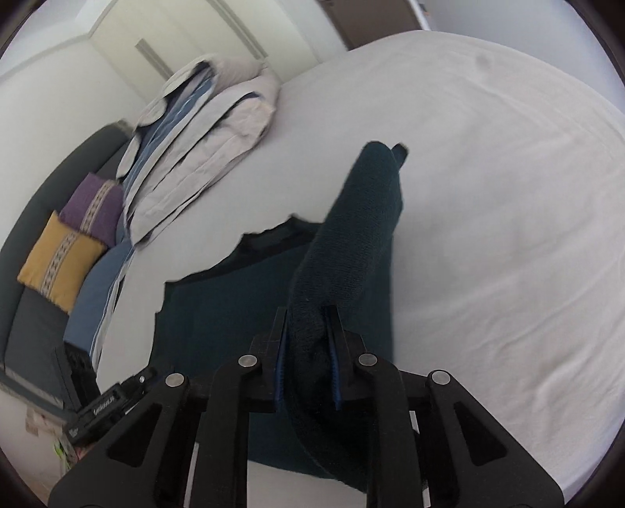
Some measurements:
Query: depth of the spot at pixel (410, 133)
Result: 33 cm
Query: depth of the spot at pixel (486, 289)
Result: 17 cm
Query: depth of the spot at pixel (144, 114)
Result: 61 cm
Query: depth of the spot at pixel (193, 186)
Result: 61 cm
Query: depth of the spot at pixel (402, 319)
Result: 20 cm
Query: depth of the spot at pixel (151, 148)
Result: 61 cm
